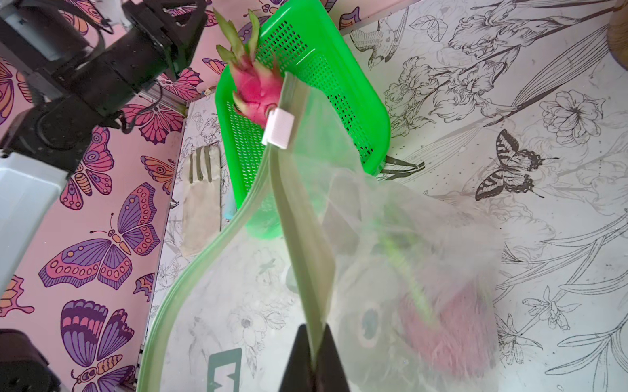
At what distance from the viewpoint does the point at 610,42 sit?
30.5cm

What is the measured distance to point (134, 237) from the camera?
2.418 feet

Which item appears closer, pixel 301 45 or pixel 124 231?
pixel 301 45

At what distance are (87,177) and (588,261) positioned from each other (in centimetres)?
91.8

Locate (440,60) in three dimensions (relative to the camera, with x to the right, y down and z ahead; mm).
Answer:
(194, -195, 411)

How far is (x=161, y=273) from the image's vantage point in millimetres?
692

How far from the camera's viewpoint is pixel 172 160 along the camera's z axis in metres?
0.840

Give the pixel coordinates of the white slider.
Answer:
(277, 128)

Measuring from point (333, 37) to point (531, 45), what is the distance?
0.264 m

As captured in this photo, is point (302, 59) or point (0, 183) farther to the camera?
point (302, 59)

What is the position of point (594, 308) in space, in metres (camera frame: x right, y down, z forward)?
(0.277, 0.103, 0.275)

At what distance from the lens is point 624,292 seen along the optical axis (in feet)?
0.874

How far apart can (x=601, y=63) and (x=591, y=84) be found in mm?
25

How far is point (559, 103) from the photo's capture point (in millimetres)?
322

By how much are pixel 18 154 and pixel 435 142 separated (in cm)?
48.3

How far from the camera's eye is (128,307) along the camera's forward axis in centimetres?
71.7

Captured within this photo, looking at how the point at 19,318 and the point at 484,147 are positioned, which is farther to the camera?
the point at 19,318

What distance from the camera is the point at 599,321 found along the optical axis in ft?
0.890
